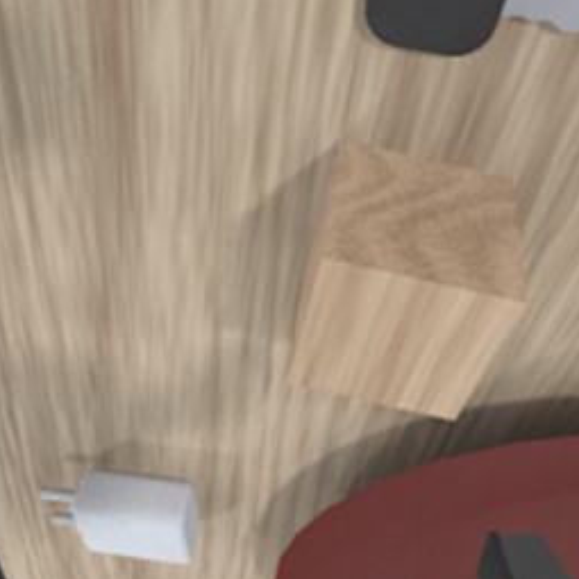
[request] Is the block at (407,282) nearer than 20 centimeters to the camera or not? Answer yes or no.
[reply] Yes.
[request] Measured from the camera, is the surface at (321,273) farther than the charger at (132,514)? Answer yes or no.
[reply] No.
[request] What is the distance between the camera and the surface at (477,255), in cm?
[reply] It's roughly 13.3 centimeters from the lens.
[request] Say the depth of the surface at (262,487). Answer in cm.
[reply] 25.3 centimeters from the camera.
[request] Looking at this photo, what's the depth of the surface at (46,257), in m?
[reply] Looks like 0.187 meters.
